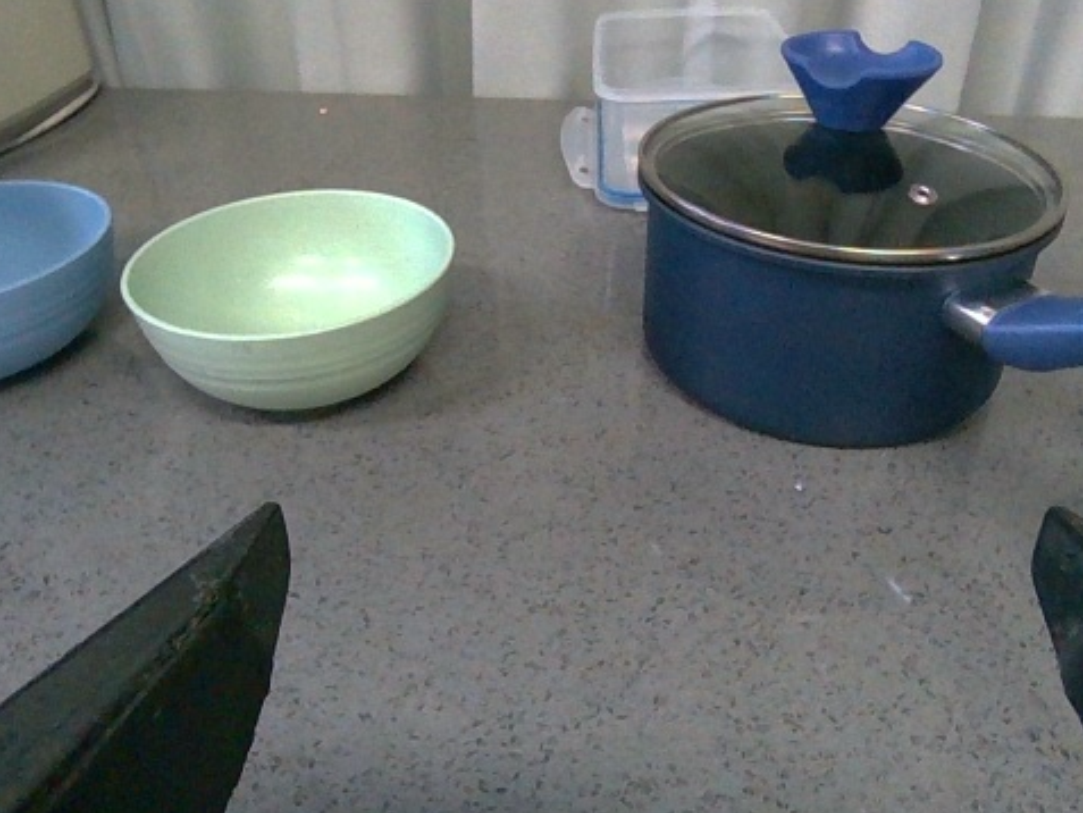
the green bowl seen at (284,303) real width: 12 centimetres
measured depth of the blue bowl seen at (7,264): 44 centimetres
